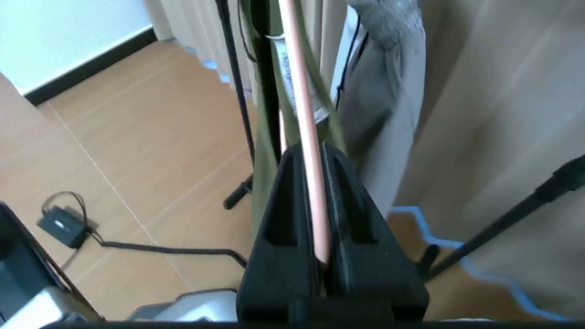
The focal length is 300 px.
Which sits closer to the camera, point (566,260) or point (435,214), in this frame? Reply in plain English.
It's point (566,260).
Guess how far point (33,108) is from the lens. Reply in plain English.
Its depth is about 161.9 centimetres.
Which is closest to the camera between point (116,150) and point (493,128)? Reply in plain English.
Looks like point (493,128).
